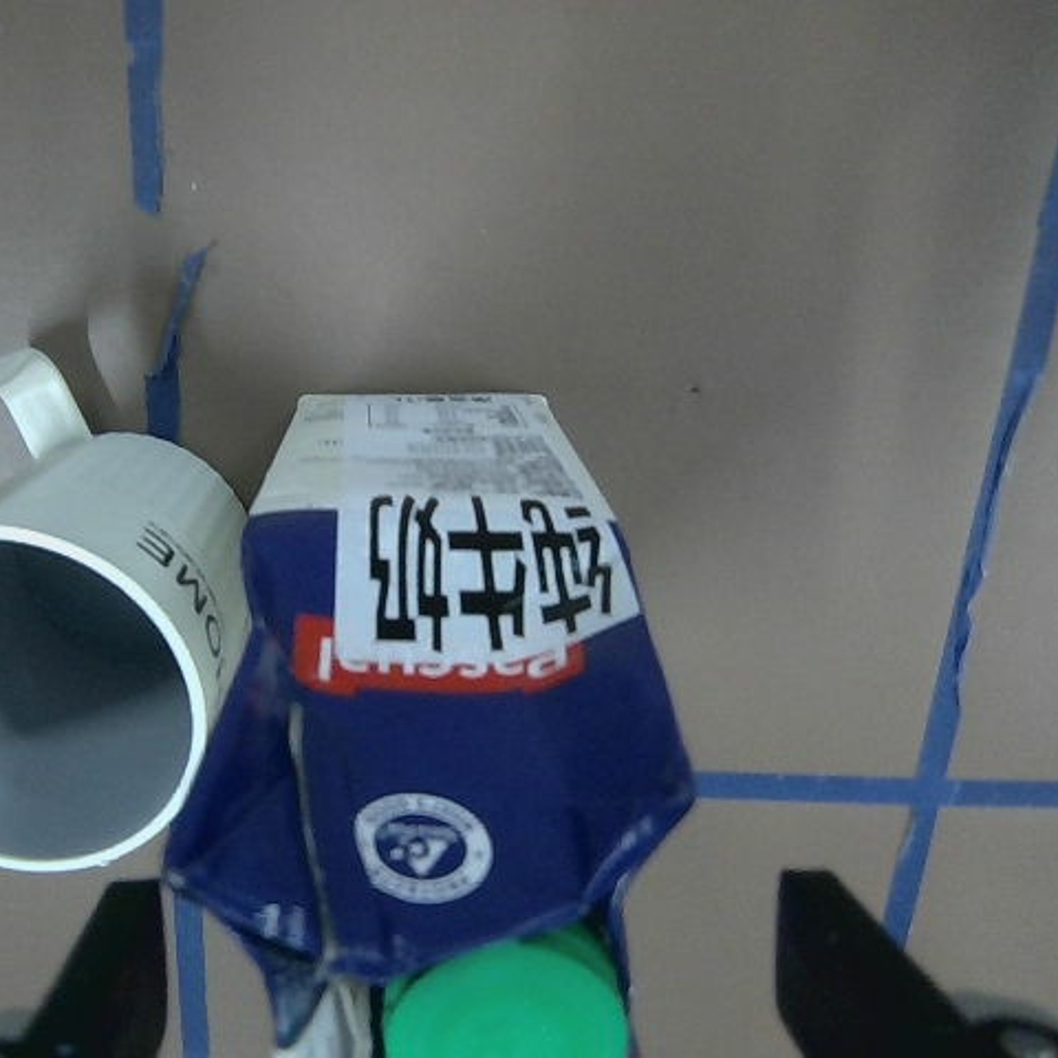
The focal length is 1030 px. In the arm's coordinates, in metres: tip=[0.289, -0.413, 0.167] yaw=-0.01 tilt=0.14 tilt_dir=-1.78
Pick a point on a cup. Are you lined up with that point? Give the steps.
Cup: pixel (34, 660)
Where the gripper would land: (441, 590)
Gap right in the picture ≈ -0.116 m
Gap up in the picture ≈ -0.009 m
Picture right, in the arm's axes = (cos(yaw), sin(yaw)) = (cos(-0.01), sin(-0.01)) = (1.000, -0.010)
Picture up, in the arm's axes = (-sin(yaw), cos(yaw)) = (0.010, 1.000)
Move = gap right × picture right + gap up × picture up = -0.116 × (1.000, -0.010) + (-0.009) × (0.010, 1.000) = (-0.116, -0.008) m
Target = tip + move = (0.289, -0.413) + (-0.116, -0.008) = (0.173, -0.421) m
Length of the move = √((-0.116)² + (-0.008)²) = 0.116 m
Lined up (within 0.02 m)? 0.116 ≥ 0.02, so no
